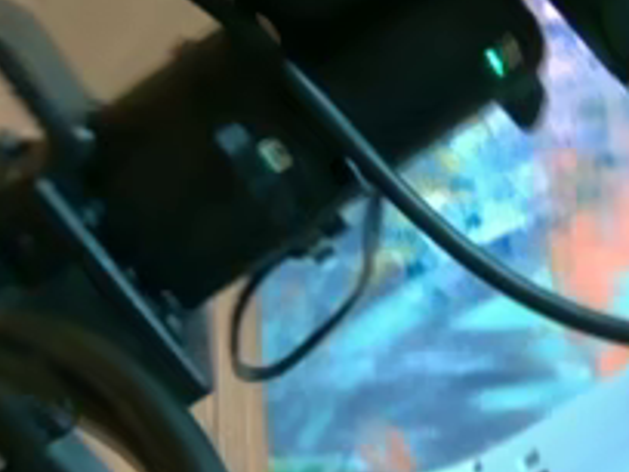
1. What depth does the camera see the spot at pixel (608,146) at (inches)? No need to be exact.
I'd estimate 40in.
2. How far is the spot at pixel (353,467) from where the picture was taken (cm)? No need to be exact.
The spot at pixel (353,467) sits about 123cm away.
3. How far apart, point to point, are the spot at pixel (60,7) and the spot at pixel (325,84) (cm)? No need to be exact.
It's about 71cm.
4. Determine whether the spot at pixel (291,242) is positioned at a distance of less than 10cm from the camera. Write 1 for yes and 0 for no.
0
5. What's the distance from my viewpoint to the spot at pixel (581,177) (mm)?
That's 1030mm.
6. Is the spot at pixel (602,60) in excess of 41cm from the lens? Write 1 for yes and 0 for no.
0
